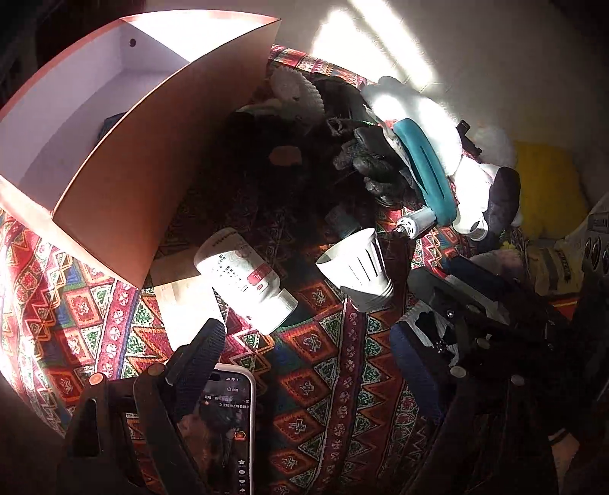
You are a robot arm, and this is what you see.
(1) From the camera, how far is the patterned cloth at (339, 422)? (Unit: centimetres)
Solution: approx. 15.5 centimetres
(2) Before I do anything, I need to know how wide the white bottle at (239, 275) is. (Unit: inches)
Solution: approx. 1.5 inches
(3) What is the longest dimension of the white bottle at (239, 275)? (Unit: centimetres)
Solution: approx. 7.6 centimetres
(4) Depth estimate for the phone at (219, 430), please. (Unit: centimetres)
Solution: approx. 12.5 centimetres
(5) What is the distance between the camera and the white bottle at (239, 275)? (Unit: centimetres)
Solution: approx. 14.7 centimetres
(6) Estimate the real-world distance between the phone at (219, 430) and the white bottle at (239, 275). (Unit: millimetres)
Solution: approx. 114 millimetres
